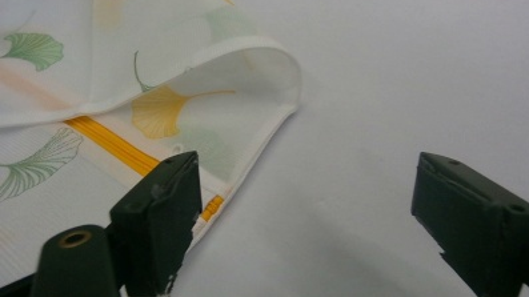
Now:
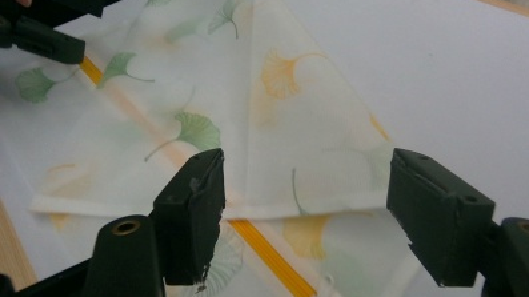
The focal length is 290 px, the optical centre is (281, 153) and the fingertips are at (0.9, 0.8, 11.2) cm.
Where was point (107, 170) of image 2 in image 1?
out of view
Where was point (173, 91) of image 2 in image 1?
[7, 17]
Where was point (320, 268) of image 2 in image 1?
[171, 142]
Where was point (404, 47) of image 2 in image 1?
out of view
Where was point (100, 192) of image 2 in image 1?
out of view
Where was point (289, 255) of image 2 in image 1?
[137, 138]
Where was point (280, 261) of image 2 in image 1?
[125, 146]
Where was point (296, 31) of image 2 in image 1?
out of view
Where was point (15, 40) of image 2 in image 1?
out of view
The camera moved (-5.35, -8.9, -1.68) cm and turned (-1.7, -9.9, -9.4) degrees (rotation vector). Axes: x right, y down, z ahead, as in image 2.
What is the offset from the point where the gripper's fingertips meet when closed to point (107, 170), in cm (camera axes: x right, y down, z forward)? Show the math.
In image 1: out of view, so can't triangulate
Estimated depth ~ 23.0 cm
Right of the camera = (x - centre x) * depth / focal length = (107 - 281) * 23.0 / 290 = -13.8 cm
Down from the camera = (y - centre y) * depth / focal length = (170 - 153) * 23.0 / 290 = 1.3 cm
From the fingertips = (right, down, depth) - fingertips = (-13.8, 1.3, 23.0) - (0.9, 0.8, 11.2) = (-14.7, 0.5, 11.8) cm
Is that point where the fingertips would close? no
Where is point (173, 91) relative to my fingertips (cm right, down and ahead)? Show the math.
In image 1: (7, 17)
Lens distortion: small
With the camera's turn undone = (7, 17) rotated by (1.7, 9.9, 9.4) degrees = (108, -11)
Disparity in y = -11 - 91 = -102 px
Pixels from centre = -11 - 153 = -164 px
Depth = (focal length * move down - pixels from centre * move ahead) / disparity = (290 * (-8.9) - (-164) * (-1.68)) / (-102) = (-2581 - 275.52) / (-102) = -2856.52 / (-102) = 28.0 cm
Right of the camera = (x - centre x) * depth / focal length = (173 - 281) * 28.0 / 290 = -10.4 cm
Down from the camera = (y - centre y) * depth / focal length = (91 - 153) * 28.0 / 290 = -6.0 cm
From the fingertips = (right, down, depth) - fingertips = (-10.4, -6.0, 28.0) - (0.9, 0.8, 11.2) = (-11.3, -6.8, 16.8) cm
Is that point where the fingertips would close? no
